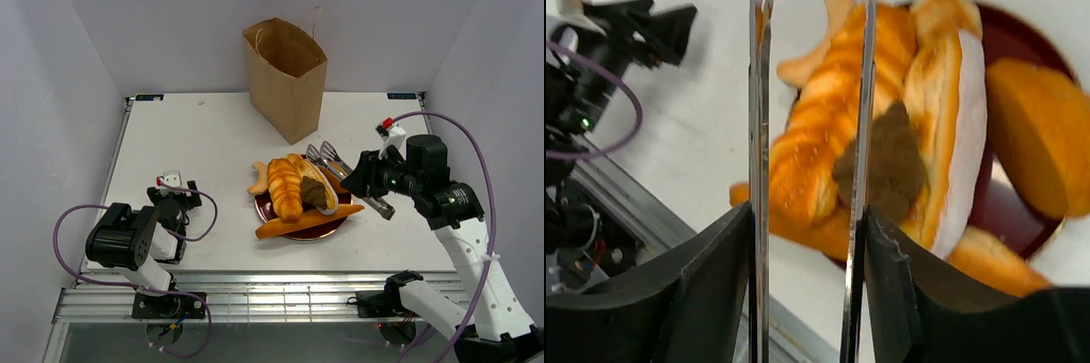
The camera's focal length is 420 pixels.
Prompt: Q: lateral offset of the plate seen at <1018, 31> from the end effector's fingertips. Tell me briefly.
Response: Close to 19.1 cm right.

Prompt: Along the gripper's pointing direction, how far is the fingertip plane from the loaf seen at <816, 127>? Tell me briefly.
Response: I'd say 18.4 cm.

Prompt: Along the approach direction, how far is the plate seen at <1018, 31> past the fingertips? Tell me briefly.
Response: Approximately 27.5 cm.

